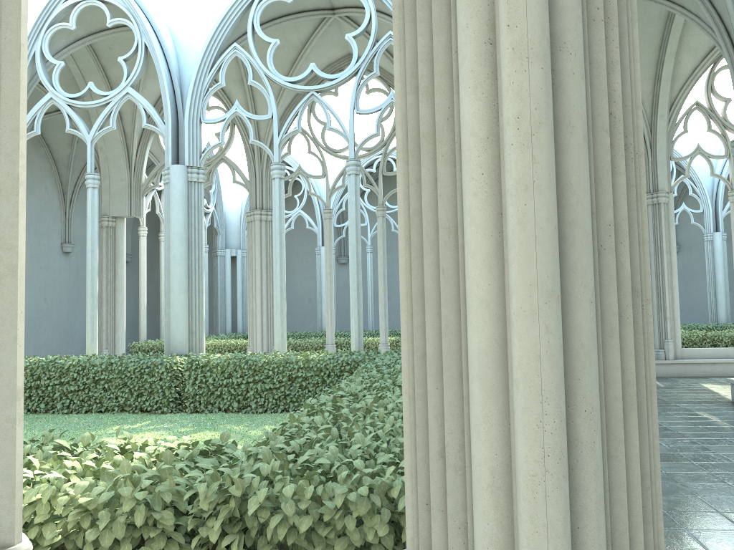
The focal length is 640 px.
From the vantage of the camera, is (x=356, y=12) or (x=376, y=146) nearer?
(x=356, y=12)

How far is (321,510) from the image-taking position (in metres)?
2.20

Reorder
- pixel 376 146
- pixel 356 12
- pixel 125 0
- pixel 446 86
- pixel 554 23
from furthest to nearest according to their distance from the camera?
pixel 376 146 > pixel 356 12 > pixel 125 0 > pixel 446 86 > pixel 554 23

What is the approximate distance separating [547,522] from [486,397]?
1.05 ft

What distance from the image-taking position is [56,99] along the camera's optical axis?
11.2 metres

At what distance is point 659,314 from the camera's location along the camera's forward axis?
14070mm

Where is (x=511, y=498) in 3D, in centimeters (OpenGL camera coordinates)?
(36, -56, -159)

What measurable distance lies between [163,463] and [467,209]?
167 centimetres

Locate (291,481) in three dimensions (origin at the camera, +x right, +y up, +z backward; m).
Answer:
(-0.31, -0.84, -2.57)

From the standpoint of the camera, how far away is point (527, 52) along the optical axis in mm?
1560

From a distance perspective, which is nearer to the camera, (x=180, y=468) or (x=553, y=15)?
(x=553, y=15)

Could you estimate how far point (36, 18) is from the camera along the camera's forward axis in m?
11.2

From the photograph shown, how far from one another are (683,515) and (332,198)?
20.4m

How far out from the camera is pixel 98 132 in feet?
36.3

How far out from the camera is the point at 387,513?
2140mm

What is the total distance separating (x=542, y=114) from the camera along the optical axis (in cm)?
155

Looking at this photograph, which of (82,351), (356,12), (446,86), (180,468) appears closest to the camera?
(446,86)

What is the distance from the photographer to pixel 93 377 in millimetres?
9889

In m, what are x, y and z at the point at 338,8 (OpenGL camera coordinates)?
(-0.58, 5.45, -12.97)

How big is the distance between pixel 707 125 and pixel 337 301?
1687 centimetres

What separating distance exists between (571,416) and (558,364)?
0.16 metres

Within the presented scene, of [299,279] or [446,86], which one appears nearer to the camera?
[446,86]

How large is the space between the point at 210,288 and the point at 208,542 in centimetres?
2708
